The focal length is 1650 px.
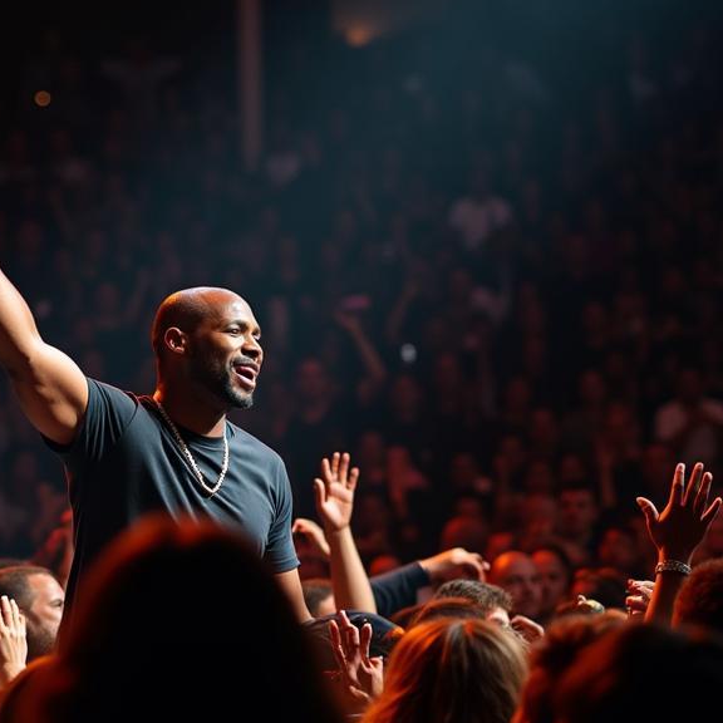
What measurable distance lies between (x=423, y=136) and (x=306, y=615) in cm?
805

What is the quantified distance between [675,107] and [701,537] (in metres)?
10.1

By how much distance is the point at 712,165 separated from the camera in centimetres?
1199

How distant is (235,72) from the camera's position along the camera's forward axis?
12.9m

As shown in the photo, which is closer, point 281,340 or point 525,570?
point 525,570

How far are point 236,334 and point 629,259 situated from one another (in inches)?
288

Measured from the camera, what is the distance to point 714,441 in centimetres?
914

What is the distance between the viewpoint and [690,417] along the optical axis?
30.3 feet

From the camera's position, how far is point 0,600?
343cm

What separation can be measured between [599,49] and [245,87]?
3386 mm

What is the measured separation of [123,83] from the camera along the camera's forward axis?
12.5 m

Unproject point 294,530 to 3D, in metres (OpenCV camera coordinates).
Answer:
(-0.22, 0.54, 5.29)

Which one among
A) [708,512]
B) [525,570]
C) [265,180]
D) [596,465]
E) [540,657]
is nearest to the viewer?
[540,657]

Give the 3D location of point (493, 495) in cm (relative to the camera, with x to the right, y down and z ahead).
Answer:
(69, 70, 860)

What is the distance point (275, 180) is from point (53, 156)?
154cm

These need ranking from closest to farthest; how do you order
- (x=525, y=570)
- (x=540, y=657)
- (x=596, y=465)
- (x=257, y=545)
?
(x=540, y=657)
(x=257, y=545)
(x=525, y=570)
(x=596, y=465)

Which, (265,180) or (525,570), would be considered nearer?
(525,570)

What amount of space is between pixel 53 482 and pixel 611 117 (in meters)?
5.95

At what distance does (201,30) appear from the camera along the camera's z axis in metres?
13.2

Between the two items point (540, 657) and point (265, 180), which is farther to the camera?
point (265, 180)

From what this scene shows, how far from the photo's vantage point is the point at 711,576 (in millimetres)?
2967

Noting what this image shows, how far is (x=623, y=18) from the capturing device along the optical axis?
1386 centimetres

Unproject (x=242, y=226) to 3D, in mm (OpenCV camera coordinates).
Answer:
(-761, -865, 10546)
